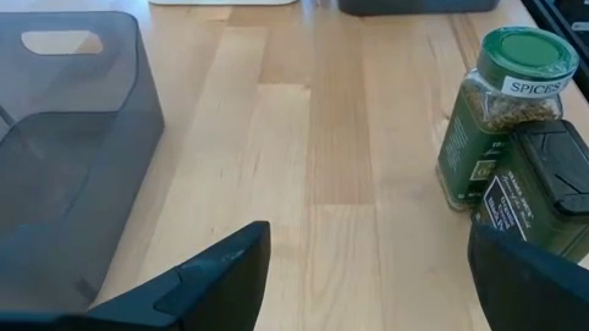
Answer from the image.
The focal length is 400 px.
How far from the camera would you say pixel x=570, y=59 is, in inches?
7.1 in

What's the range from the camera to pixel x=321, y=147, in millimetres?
303 mm

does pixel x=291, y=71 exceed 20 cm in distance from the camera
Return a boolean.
true

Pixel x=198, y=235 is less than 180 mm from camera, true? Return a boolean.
false

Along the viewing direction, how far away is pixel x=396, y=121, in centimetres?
31.8 cm

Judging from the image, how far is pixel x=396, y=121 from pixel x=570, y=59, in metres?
0.148 m

